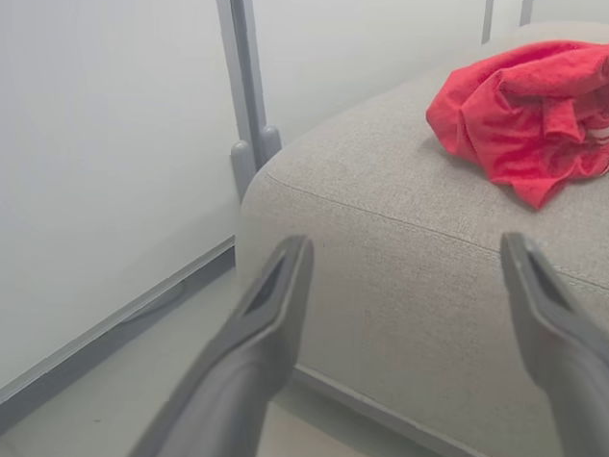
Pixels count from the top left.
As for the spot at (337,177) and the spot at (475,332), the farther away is the spot at (337,177).
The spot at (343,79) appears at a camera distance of one hundred two centimetres.
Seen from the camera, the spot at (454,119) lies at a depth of forty-two centimetres.
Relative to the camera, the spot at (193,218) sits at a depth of eighty-two centimetres.
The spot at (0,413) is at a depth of seventy-three centimetres.
